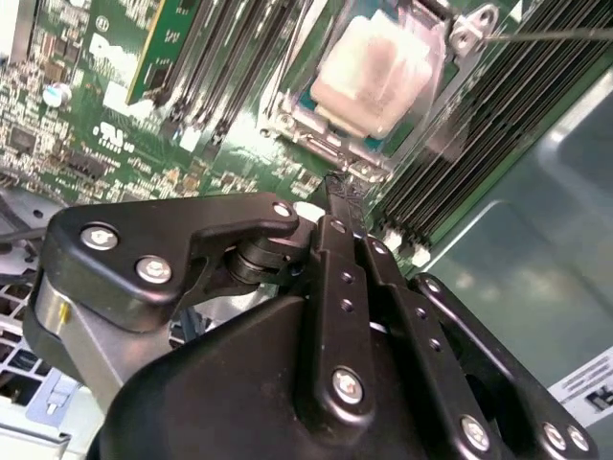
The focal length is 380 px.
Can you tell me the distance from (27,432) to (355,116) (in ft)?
0.737

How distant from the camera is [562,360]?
13.5 centimetres

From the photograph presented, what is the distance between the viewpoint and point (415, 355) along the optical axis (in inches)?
3.13

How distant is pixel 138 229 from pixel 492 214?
180 millimetres

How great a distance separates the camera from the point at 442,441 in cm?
6.3

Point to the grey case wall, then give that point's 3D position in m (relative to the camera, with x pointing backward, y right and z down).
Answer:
(547, 287), at (-0.153, 0.099, 0.024)

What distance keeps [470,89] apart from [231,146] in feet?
0.385

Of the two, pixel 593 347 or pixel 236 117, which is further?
pixel 236 117

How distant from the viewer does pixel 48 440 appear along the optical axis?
191 mm

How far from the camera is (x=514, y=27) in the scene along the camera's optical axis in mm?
162

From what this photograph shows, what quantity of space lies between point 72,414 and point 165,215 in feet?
0.496

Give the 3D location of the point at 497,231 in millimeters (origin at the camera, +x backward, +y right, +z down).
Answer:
(-190, 97, 2)

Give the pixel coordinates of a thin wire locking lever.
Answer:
[547,35]

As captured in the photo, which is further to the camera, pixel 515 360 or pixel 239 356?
pixel 515 360

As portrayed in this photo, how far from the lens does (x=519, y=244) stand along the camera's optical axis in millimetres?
175

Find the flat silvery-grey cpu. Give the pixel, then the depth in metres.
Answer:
[372,69], 0.164 metres

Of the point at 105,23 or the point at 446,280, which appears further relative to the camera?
the point at 446,280

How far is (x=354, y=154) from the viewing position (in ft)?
0.616

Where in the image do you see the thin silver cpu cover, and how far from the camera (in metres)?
[321, 134], 0.182 metres

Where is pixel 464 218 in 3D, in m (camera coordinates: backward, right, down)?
(-0.213, 0.089, -0.006)

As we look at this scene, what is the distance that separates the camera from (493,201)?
0.201 meters
